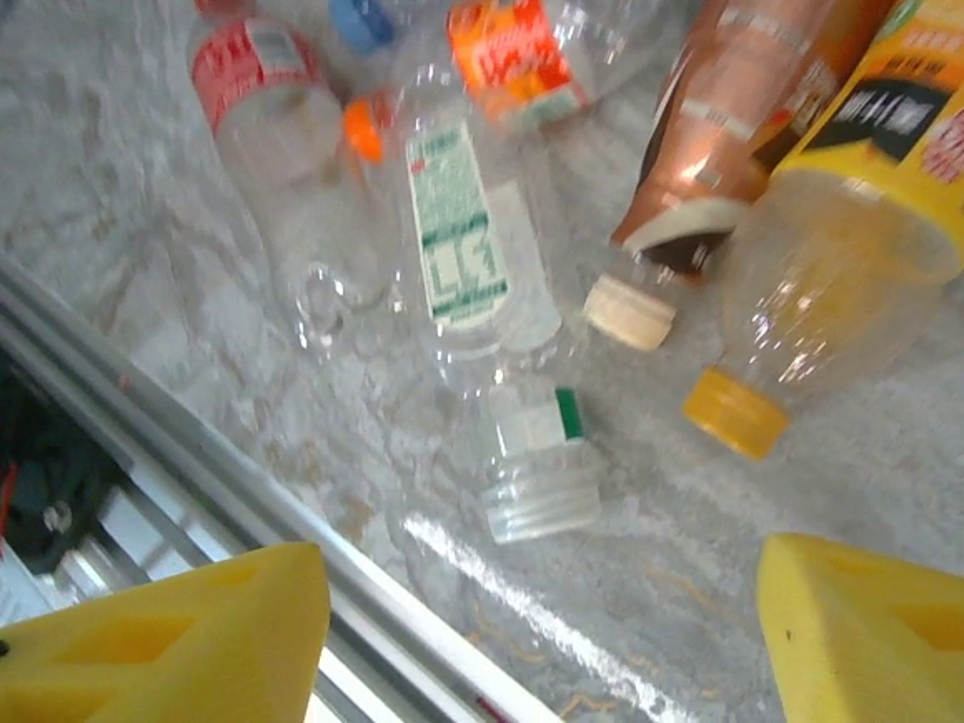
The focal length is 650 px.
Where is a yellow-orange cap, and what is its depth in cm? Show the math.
Pixel: (735, 413)
Opposite edges: (695, 388), (776, 440)
Size in pixels = √((776 - 695)² + (440 - 388)²) = 96 px
Actual size ≈ 2.9 cm
Distance = focal length · actual size / size in pixels = 650 · 2.9 / 96 = 19.6 cm
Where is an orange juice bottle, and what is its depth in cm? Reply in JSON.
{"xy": [874, 210], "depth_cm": 18.2}
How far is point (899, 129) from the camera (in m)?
0.181
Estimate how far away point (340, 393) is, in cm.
30.5
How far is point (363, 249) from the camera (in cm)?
31.6
